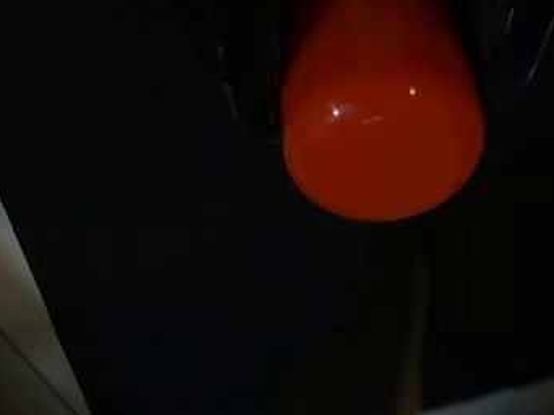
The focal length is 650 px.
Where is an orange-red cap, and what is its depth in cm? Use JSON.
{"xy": [379, 101], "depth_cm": 6.8}
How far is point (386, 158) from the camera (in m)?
0.073
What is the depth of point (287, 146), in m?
0.079
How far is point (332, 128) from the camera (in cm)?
7.2
